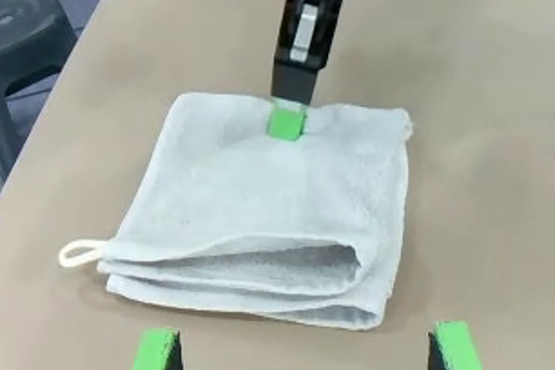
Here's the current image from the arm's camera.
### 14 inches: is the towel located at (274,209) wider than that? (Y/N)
N

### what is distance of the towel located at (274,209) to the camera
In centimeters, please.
44.5 centimeters

